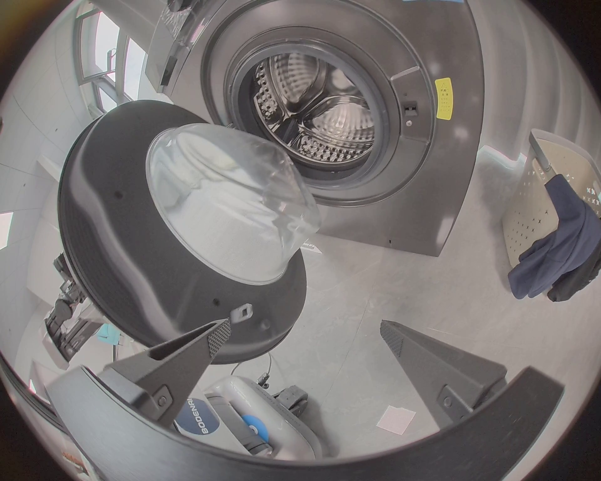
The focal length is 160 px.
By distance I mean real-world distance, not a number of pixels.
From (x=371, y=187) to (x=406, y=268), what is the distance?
12.93 inches

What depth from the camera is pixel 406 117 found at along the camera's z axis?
6.55 inches

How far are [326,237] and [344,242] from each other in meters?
0.094

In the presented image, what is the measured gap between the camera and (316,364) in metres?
0.477

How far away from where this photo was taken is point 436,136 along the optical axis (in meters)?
0.160

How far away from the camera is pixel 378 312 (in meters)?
0.467

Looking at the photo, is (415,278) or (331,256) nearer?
(415,278)

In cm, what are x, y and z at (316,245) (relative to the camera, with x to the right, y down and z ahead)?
(6.8, 2.2, 71.9)

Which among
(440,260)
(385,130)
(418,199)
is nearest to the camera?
(385,130)

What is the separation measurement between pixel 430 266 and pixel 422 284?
0.065 metres

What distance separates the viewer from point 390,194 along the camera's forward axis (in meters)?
0.315

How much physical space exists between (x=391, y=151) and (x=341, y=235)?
41.2 cm

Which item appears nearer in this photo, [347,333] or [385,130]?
[385,130]

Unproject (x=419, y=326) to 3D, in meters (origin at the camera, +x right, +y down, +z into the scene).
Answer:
(0.352, 0.256, 0.384)

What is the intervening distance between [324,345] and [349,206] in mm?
461

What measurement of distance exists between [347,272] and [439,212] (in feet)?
1.244

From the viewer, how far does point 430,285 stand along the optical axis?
0.419 metres

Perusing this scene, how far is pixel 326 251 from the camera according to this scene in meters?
0.679

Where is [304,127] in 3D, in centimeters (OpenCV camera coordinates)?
(1.6, -44.9, 57.3)

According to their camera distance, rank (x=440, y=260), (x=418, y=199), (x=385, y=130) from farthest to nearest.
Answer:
(x=440, y=260) > (x=418, y=199) > (x=385, y=130)

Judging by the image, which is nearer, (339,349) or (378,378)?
(378,378)

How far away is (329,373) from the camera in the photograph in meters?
0.442

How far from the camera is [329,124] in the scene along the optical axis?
0.514 meters
